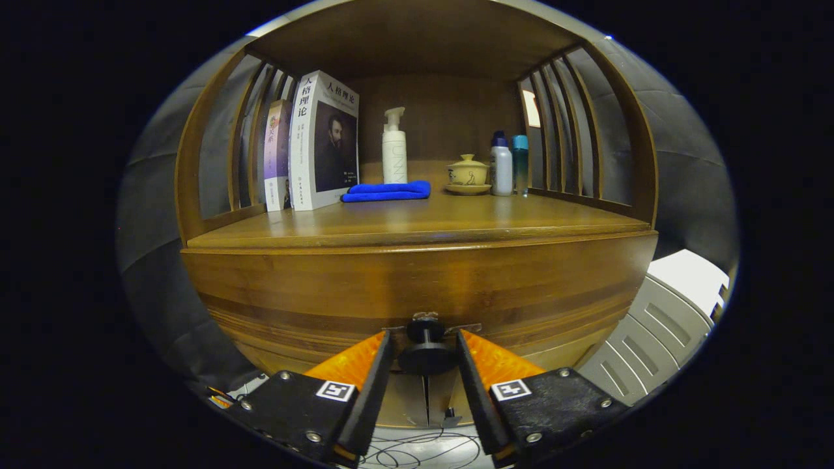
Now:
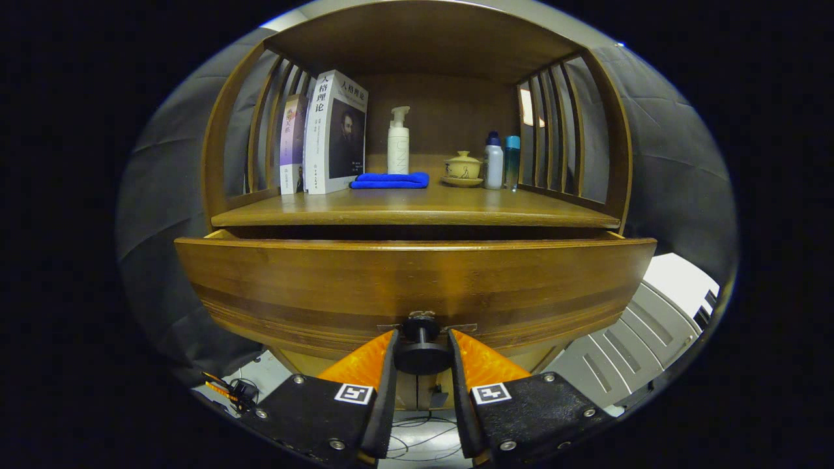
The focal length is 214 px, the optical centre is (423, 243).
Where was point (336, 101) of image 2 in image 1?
[321, 104]
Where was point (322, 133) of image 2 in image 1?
[306, 140]
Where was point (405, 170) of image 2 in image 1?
[403, 179]
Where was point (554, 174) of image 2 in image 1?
[568, 175]
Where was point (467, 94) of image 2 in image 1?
[465, 93]
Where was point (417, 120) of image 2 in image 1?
[413, 122]
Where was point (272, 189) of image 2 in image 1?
[257, 205]
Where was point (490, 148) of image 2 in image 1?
[496, 150]
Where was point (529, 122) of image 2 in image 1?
[534, 120]
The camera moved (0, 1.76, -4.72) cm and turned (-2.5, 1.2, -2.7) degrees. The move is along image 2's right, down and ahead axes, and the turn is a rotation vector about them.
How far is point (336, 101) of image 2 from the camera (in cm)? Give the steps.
Match in image 1: (321, 104)
Lens distortion: too large to triangulate
Estimated depth ≈ 26.4 cm
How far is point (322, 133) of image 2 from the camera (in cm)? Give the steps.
Match in image 1: (306, 140)
Lens distortion: too large to triangulate
Estimated depth ≈ 26.3 cm
